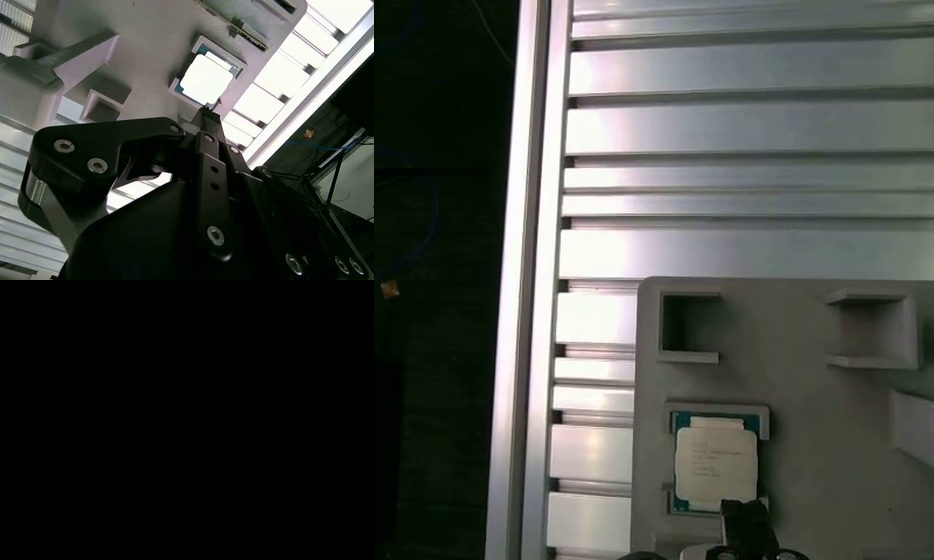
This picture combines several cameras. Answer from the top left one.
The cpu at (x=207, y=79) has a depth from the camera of 229 mm.
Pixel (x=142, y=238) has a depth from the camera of 62 mm.
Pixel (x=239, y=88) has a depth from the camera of 249 mm.
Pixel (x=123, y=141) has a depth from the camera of 91 mm.
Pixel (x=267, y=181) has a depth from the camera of 110 mm.
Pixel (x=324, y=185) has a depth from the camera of 1267 mm.
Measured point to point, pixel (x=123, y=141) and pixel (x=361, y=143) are 1323 mm apart.
